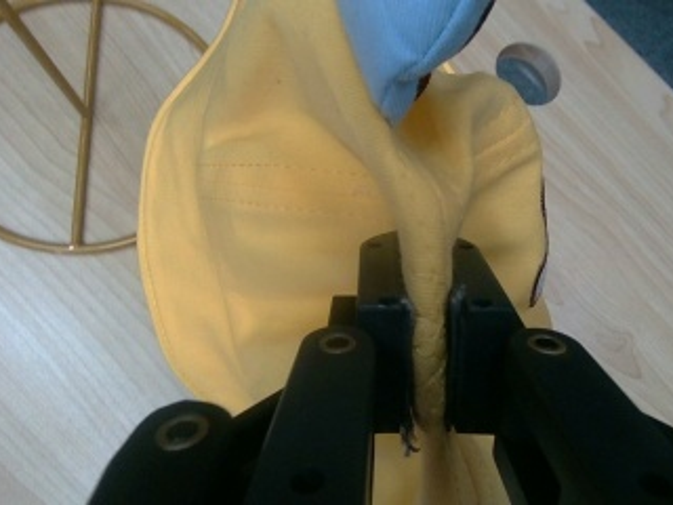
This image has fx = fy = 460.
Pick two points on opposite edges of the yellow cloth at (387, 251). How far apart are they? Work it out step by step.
Physical span ≈ 16.2 cm
Endpoints: (139, 251), (545, 251)
Apparent span = 545 - 139 = 406 px
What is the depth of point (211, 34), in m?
0.283
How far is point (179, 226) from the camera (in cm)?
18.4
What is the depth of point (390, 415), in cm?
8.1
